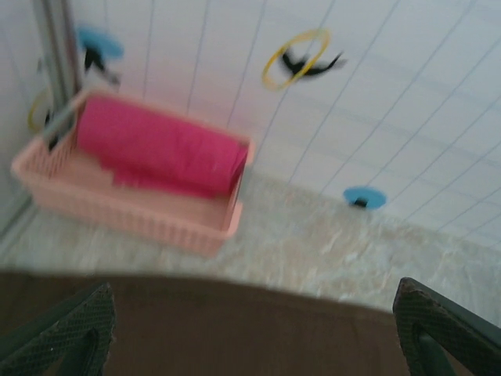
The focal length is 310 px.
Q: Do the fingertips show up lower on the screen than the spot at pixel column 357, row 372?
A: No.
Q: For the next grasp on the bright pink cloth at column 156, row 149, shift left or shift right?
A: For the bright pink cloth at column 156, row 149, it's left.
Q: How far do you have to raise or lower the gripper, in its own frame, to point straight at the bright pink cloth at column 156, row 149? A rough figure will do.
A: It's 3 inches down in the gripper's frame.
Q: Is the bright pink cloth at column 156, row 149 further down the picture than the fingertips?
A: No.
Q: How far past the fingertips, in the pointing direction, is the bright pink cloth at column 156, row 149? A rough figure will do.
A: About 15 inches, forward only.
